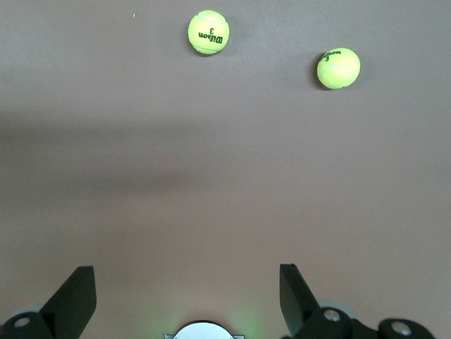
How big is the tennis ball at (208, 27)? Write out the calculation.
True size ≈ 6.7 cm
Edge pixels: (208, 10), (208, 53)
Apparent size = 53 − 10 = 43 px
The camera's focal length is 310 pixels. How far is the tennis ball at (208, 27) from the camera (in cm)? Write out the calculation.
Distance = focal length × true size / apparent size = 310 × 6.7 / 43 = 48.3 cm
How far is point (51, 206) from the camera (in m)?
0.64
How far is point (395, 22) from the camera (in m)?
0.54
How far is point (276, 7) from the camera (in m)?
0.54
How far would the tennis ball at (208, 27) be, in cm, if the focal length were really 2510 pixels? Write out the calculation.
Distance = focal length × true size / apparent size = 2510 × 6.7 / 43 = 391.1 cm
